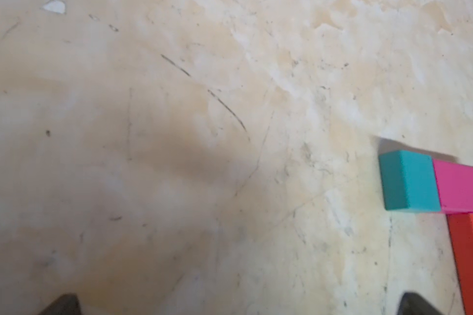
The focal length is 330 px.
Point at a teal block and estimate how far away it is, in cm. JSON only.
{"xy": [409, 182], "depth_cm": 17.7}
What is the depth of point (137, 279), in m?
0.11
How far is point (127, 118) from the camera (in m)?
0.12
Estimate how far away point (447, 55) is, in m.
0.28
